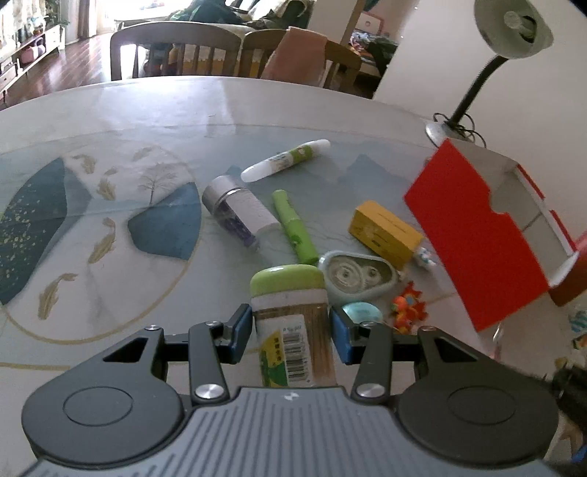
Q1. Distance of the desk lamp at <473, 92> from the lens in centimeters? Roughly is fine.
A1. 44 cm

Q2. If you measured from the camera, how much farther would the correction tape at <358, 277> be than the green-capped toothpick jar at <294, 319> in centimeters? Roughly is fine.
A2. 11 cm

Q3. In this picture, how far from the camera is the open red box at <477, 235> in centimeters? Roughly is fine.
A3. 24 cm

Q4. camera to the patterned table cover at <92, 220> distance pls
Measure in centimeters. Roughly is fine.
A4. 20 cm

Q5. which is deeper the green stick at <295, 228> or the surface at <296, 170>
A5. the surface at <296, 170>

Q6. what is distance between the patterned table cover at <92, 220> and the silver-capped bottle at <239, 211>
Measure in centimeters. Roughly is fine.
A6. 14 cm

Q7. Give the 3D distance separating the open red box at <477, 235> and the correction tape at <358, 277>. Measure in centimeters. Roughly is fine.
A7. 15 cm

